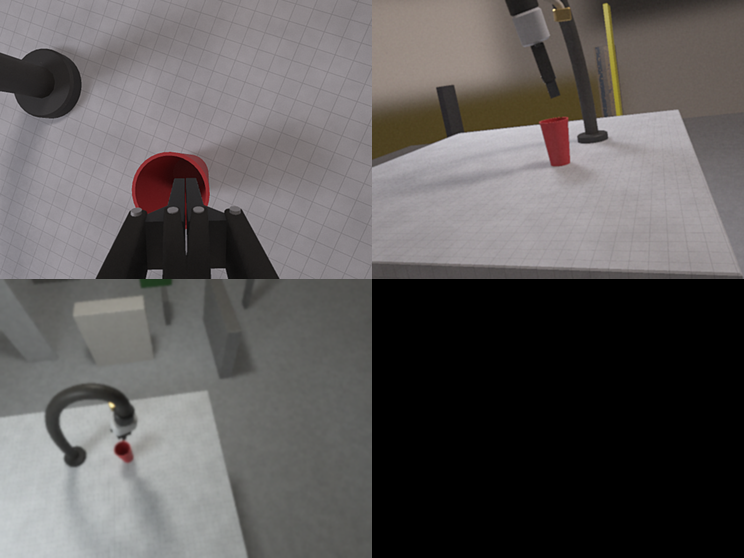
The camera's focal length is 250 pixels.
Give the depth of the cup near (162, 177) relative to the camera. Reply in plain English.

About 272 mm.

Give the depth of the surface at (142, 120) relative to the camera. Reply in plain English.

About 317 mm.

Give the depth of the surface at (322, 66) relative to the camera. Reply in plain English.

About 279 mm.

